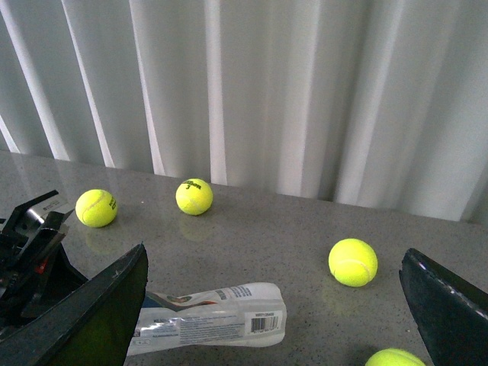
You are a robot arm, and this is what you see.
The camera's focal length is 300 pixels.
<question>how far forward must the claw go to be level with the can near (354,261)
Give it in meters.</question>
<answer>0.237</answer>
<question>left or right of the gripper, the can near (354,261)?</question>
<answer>right</answer>
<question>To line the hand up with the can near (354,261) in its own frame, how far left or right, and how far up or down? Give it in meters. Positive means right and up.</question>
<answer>(0.144, -0.230)</answer>
